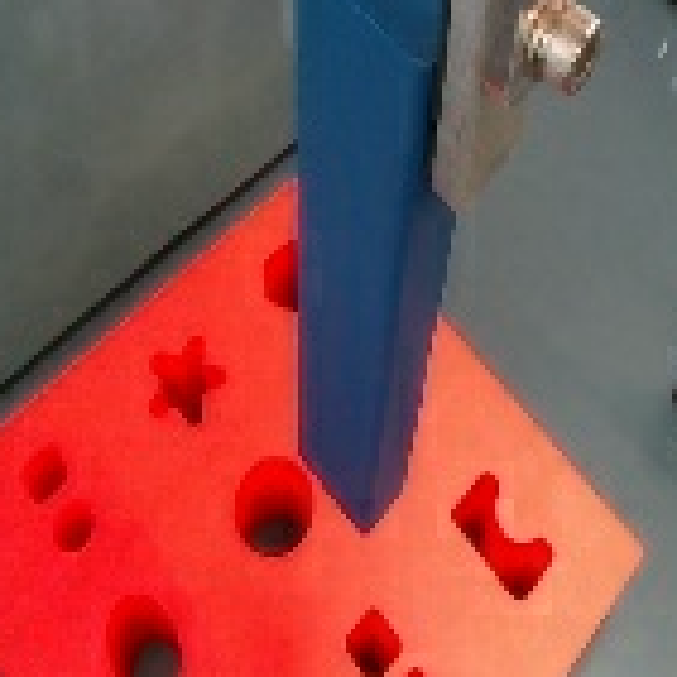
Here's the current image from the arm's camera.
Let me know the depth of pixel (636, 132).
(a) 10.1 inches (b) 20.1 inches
b
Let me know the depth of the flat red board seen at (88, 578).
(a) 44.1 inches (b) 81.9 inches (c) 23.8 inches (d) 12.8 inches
d
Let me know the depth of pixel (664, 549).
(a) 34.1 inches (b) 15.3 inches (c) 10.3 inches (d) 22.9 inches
b
